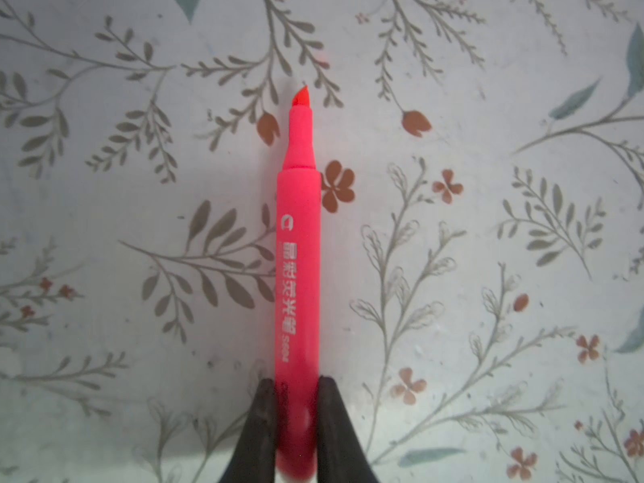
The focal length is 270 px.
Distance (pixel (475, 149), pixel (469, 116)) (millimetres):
12
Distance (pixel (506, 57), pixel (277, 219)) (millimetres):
111
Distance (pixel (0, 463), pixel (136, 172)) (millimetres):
103
